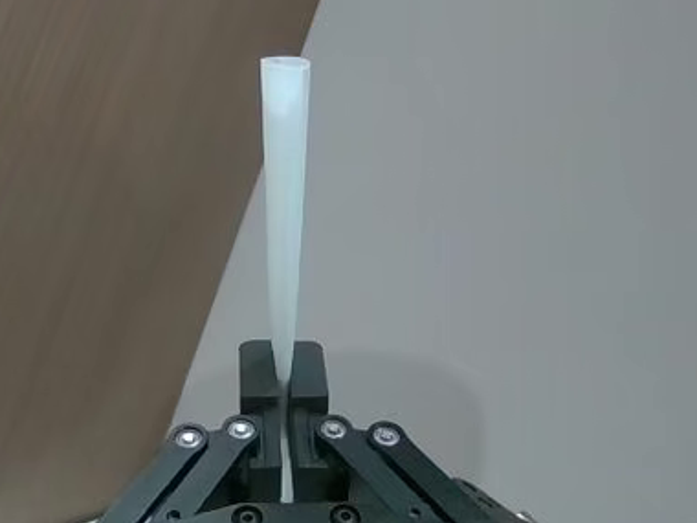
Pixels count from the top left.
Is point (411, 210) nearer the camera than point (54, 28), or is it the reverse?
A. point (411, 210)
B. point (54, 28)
B
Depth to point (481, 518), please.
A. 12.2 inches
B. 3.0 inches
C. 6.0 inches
C
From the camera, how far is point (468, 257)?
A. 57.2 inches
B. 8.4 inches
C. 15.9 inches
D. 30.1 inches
D
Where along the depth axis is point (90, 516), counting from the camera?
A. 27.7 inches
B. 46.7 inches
A
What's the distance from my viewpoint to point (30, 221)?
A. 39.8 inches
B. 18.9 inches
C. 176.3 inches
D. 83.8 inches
B
